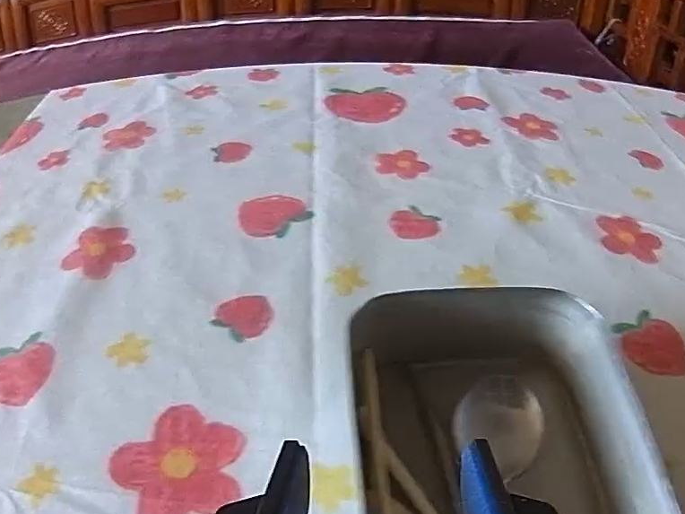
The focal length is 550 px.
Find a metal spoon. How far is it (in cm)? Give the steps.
Location: (498, 411)
Opposite edges: (462, 397), (540, 446)
Size in pixels = √((540 - 462)² + (446 - 397)²) = 92 px
Actual size ≈ 4.4 cm
Depth = focal length · actual size / size in pixels = 550 · 4.4 / 92 = 26.3 cm
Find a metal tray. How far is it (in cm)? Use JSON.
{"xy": [642, 425], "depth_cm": 21.1}
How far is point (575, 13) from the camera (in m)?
1.10
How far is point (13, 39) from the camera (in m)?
0.99
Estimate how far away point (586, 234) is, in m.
0.38
